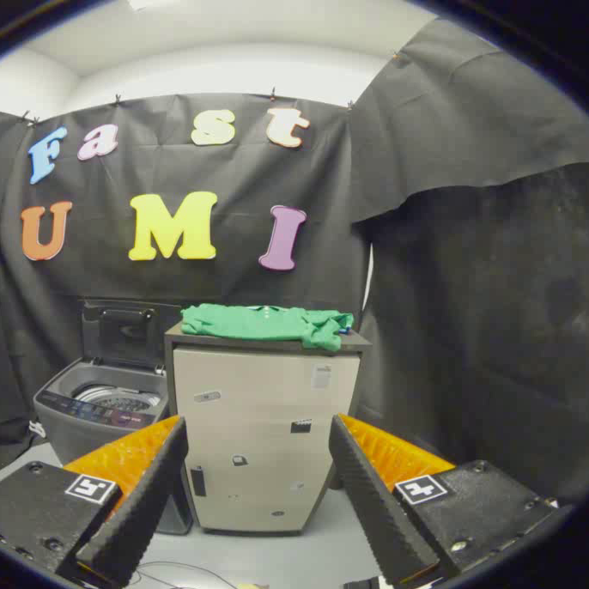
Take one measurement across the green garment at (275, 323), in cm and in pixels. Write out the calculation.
Physical size ≈ 32.8 cm
Edges: (181, 312), (337, 331)
Apparent size = √((337 - 181)² + (331 - 312)²) = 157 px
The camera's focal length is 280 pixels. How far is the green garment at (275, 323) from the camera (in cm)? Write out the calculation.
Distance = focal length × physical size / apparent size = 280 × 32.8 / 157 = 58.5 cm
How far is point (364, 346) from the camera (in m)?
0.500
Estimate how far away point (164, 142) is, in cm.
93.4
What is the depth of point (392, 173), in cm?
70.3
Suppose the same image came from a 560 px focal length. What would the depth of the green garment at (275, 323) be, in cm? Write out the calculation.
Distance = focal length × physical size / apparent size = 560 × 32.8 / 157 = 117.0 cm
